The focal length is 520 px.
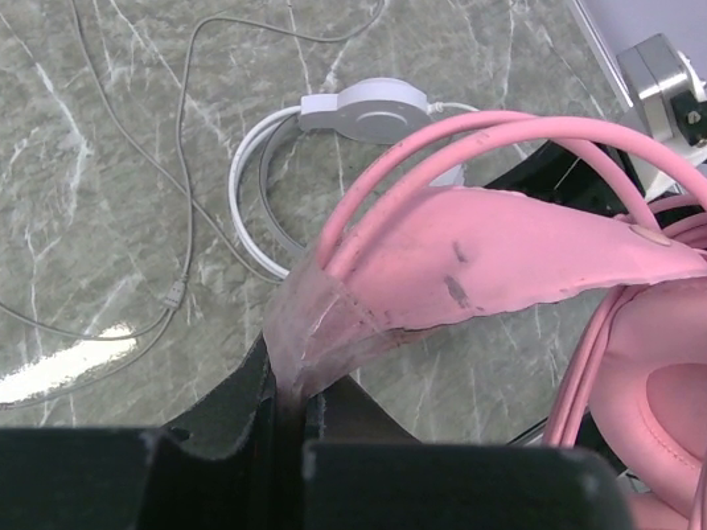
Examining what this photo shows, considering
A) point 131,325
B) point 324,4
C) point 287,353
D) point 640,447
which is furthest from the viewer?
point 324,4

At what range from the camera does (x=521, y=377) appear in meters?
0.567

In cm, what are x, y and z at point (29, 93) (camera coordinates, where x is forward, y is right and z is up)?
(46.9, -30.4, 16.1)

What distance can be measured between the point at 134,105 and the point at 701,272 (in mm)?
502

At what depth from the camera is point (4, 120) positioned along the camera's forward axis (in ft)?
1.499

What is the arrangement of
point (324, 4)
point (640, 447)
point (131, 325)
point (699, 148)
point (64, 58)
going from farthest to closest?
point (324, 4) → point (64, 58) → point (131, 325) → point (699, 148) → point (640, 447)

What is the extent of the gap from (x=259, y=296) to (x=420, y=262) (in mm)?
400

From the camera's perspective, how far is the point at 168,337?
1.517 ft

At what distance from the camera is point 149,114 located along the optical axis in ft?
1.643

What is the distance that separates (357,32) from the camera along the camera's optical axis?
1.956 feet

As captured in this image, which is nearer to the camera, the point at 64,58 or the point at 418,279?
the point at 418,279

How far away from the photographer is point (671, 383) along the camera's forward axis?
0.164 metres

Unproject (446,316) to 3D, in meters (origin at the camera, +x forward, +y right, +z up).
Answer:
(0.102, 0.018, -0.010)

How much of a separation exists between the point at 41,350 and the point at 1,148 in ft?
0.618

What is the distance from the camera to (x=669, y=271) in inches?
4.71

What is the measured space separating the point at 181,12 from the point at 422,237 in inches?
20.79

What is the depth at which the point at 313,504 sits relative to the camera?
0.104 ft

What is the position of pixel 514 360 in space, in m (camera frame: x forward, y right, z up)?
(0.569, 0.175, -0.104)

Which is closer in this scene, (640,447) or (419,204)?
(419,204)

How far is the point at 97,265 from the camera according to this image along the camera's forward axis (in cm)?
45.6

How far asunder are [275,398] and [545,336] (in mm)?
546

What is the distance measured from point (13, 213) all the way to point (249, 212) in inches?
8.29

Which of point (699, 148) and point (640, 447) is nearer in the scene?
point (640, 447)
